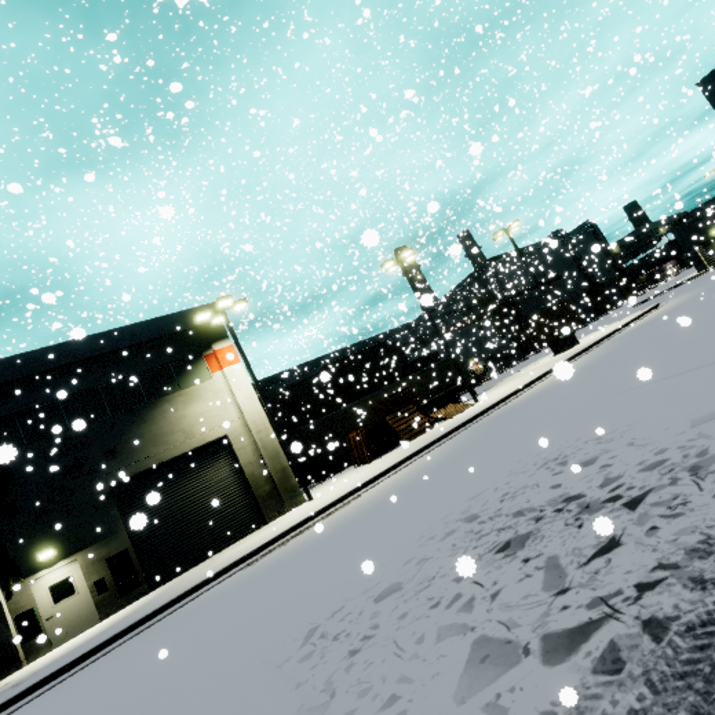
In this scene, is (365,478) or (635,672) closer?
(635,672)

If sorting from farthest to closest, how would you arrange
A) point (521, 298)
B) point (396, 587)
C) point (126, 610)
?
point (521, 298) → point (126, 610) → point (396, 587)

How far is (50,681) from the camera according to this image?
11.3 metres

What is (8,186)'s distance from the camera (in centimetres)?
623

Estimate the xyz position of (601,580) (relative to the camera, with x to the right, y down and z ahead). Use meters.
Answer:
(2.02, 1.84, 3.58)

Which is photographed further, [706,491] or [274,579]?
[274,579]

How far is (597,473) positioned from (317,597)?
460cm

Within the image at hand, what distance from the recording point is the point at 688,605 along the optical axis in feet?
9.24

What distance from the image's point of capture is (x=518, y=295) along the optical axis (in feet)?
213

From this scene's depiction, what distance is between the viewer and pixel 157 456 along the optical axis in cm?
1972

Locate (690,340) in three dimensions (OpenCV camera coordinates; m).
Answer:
(9.07, -0.45, 11.52)

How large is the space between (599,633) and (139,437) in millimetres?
20084

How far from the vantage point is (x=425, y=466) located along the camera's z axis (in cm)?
1436

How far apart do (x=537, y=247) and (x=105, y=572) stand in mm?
72979

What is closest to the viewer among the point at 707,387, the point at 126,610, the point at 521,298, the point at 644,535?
the point at 644,535

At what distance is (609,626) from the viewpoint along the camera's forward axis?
3021 millimetres

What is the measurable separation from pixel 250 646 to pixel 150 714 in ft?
4.44

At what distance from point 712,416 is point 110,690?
34.8 ft

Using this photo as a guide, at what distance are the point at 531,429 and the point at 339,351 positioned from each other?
39.6m

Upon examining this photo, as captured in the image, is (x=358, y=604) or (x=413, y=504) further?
(x=413, y=504)

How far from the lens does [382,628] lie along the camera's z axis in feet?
15.8

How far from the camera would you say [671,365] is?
32.2 ft

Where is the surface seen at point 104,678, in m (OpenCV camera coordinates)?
(-5.05, 6.42, 9.27)
